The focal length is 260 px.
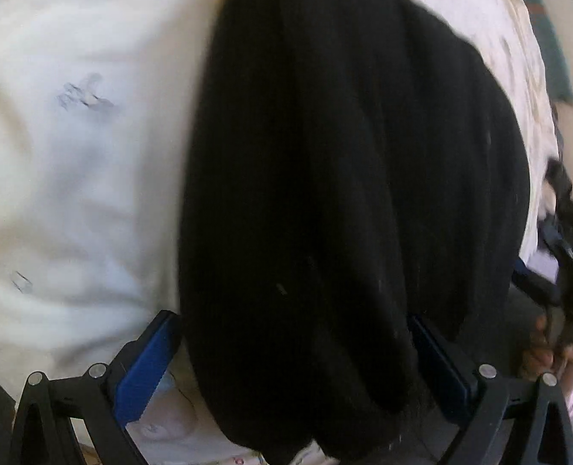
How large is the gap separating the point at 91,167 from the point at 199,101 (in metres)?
0.05

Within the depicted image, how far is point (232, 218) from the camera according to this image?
92mm

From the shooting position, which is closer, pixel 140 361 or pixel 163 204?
pixel 140 361

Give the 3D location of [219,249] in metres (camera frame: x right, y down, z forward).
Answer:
(-0.024, 0.006, 0.094)

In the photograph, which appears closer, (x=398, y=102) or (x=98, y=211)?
(x=98, y=211)

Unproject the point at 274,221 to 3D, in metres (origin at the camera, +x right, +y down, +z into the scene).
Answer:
(-0.004, -0.004, 0.094)

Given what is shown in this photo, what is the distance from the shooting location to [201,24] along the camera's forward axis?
82mm

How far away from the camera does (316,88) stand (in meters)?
0.08

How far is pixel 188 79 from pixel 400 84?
10.3cm

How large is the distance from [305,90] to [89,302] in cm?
11.5

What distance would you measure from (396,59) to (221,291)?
0.463ft

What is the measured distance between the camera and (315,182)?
0.09 meters

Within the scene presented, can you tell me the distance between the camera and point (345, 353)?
100 mm

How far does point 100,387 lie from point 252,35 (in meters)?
0.13

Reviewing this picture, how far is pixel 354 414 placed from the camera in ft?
0.32

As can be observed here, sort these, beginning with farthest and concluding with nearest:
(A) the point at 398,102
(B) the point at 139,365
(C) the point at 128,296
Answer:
(A) the point at 398,102 → (C) the point at 128,296 → (B) the point at 139,365

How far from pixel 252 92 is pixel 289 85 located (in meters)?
0.01

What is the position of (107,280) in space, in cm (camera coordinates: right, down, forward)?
(-7.0, 1.8, 8.4)

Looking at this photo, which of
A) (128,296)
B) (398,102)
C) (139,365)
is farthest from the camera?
(398,102)

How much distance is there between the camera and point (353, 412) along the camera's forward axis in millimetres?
98

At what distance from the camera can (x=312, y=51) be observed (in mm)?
80

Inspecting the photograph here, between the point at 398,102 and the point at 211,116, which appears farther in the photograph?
the point at 398,102

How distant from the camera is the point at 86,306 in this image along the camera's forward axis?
80mm
